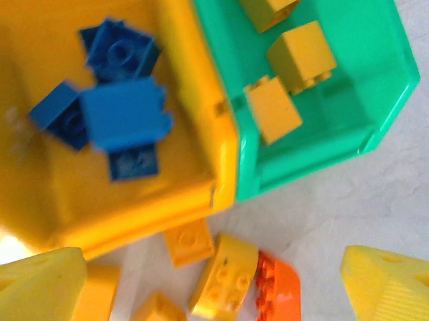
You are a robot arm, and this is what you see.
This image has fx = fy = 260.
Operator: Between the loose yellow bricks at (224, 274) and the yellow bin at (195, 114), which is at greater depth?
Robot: The loose yellow bricks is more distant.
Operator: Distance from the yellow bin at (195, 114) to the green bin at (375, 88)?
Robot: About 12.4cm apart.
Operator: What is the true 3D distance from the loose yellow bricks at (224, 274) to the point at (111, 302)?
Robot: About 7.6cm.
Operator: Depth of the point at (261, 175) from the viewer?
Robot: I'd estimate 16.8cm.
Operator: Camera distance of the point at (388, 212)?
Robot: It's 23.7cm away.
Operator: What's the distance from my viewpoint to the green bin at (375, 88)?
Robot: Maybe 17.6cm.
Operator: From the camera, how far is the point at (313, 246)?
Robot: About 22.2cm.
